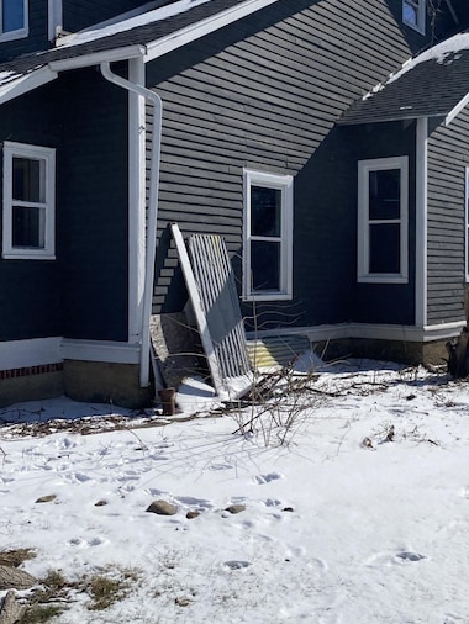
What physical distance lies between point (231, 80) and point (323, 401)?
4.31 metres

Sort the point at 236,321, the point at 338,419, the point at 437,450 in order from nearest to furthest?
the point at 437,450, the point at 338,419, the point at 236,321

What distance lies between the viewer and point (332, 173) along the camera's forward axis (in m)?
12.0

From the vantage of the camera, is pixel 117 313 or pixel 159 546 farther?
pixel 117 313

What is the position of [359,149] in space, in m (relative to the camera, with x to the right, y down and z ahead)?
(1.95, -2.52, 12.29)

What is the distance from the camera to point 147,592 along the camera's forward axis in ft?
12.9

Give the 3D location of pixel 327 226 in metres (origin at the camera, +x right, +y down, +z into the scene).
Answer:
(1.39, -1.28, 11.85)

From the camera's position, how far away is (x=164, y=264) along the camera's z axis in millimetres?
9222

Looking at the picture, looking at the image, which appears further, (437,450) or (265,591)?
(437,450)

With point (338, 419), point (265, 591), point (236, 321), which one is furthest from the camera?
point (236, 321)

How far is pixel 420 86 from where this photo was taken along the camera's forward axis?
40.7 feet

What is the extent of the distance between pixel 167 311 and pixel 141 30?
3339mm

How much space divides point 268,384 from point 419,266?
3.84 metres

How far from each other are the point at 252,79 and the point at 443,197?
3680mm

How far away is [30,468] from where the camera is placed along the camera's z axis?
246 inches

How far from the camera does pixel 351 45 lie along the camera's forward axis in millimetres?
12519

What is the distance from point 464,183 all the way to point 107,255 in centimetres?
657

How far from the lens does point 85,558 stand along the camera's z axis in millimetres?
4365

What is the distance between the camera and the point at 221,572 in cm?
413

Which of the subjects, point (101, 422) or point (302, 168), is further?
point (302, 168)

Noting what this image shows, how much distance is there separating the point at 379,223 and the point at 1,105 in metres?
6.10

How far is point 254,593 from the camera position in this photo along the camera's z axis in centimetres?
388

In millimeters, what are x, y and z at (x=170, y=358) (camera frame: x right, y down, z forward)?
(-700, 507, 9024)
